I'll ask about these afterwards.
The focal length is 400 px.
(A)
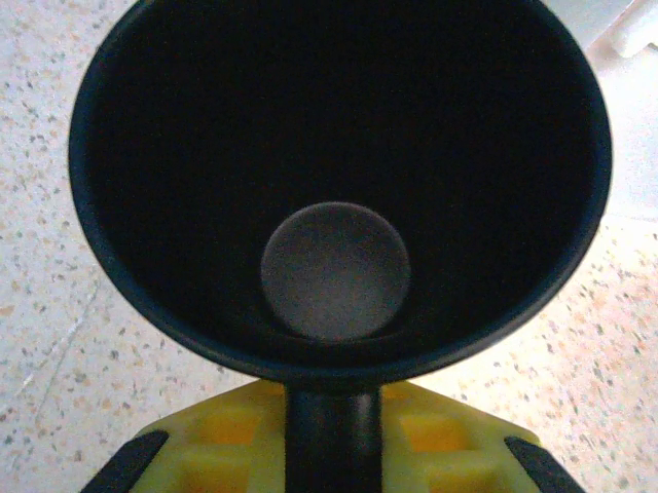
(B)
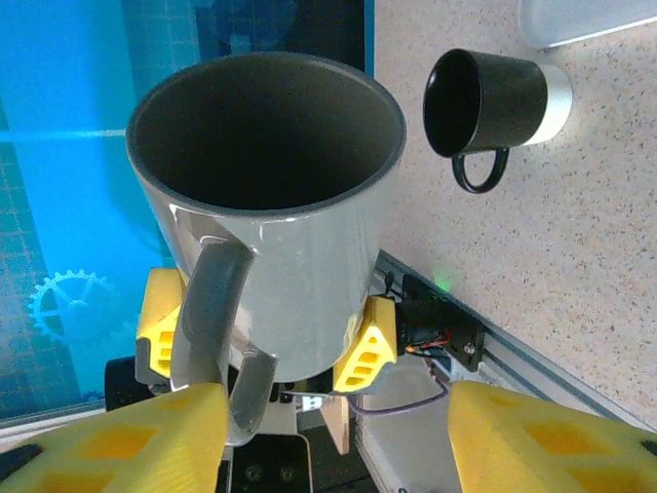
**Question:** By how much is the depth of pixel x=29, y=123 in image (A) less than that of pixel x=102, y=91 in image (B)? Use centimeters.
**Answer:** 47.4cm

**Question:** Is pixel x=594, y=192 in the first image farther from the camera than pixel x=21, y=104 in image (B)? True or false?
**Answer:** False

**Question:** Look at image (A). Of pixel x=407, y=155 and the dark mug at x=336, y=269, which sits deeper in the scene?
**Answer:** The dark mug at x=336, y=269

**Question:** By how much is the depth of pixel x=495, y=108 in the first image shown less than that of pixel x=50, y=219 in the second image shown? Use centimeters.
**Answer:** 58.5cm

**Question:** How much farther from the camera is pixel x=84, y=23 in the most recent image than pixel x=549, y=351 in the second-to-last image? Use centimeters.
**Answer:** 44.8cm

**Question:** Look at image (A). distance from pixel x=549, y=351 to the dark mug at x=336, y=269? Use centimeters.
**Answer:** 9.6cm

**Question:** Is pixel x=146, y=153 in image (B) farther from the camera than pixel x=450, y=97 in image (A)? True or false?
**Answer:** True

